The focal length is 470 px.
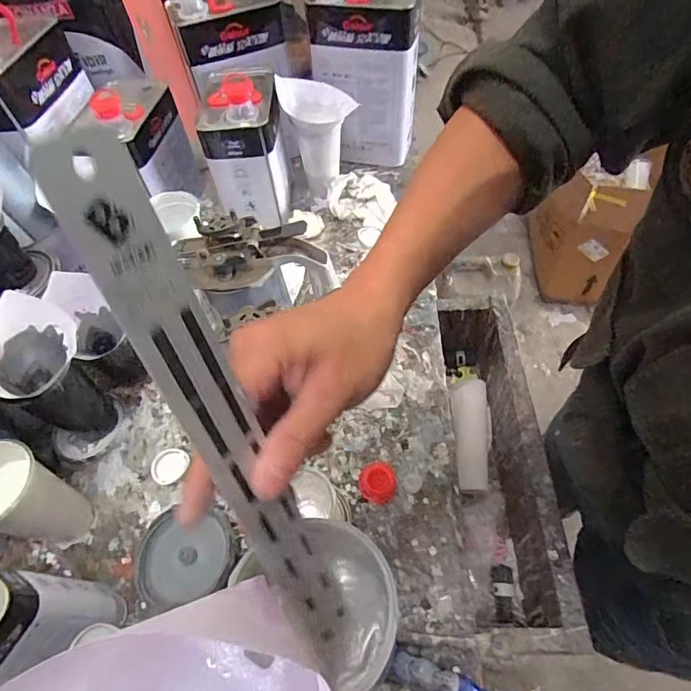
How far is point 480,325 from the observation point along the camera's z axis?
0.816 metres

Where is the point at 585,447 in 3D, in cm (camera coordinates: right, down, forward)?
(23.0, 9.8, 44.6)

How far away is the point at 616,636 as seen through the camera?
552 mm

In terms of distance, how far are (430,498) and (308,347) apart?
36.5cm

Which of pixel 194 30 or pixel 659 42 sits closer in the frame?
pixel 659 42

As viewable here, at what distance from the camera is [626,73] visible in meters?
0.289

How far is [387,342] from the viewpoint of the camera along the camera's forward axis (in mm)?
244

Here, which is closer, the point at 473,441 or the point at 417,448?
the point at 417,448

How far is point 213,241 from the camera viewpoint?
539mm

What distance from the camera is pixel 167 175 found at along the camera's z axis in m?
0.726

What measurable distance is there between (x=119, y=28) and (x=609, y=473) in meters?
0.966

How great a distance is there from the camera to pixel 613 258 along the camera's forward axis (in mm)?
1650

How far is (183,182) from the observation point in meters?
0.747

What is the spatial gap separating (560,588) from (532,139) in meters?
0.484

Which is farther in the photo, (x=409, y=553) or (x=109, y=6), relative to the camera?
(x=109, y=6)

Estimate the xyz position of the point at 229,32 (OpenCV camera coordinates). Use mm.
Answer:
(-179, -482, 717)

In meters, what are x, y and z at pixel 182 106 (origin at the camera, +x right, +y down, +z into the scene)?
(-0.442, -0.646, 1.258)

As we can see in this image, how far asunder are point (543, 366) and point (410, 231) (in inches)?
55.42

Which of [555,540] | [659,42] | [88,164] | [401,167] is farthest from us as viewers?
[401,167]

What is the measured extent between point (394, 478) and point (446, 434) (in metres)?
0.090

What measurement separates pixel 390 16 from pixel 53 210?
0.554 metres

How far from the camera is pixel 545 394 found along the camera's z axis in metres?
1.476

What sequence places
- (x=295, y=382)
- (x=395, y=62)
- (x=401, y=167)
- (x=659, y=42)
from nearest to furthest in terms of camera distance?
(x=295, y=382) → (x=659, y=42) → (x=395, y=62) → (x=401, y=167)
